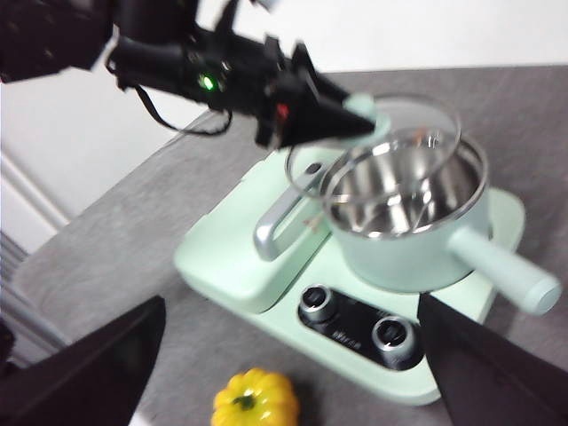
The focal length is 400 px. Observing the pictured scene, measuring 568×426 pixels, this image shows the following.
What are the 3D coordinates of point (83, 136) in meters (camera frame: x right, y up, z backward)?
(-0.668, 0.244, -1.299)

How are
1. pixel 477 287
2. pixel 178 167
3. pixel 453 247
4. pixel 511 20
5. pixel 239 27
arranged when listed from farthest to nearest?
pixel 239 27
pixel 178 167
pixel 511 20
pixel 477 287
pixel 453 247

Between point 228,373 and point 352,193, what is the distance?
9.83 inches

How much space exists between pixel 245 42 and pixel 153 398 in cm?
40.2

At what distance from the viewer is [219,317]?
522 millimetres

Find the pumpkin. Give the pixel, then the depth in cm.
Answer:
(255,400), 36.7 cm

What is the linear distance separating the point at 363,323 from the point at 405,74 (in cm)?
60.1

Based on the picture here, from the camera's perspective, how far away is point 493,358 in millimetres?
83

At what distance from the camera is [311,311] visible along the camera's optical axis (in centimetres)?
38.7

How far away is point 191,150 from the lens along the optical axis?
35.74 inches

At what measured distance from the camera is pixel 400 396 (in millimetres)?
324

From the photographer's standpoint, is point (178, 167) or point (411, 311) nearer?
point (411, 311)

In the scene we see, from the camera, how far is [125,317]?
4.17 inches

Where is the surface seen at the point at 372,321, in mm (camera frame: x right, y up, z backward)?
(76, -103, -374)

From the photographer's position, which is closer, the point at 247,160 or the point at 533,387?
the point at 533,387

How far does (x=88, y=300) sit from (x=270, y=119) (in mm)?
483

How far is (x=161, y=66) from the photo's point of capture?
1.017ft

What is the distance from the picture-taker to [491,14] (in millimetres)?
669
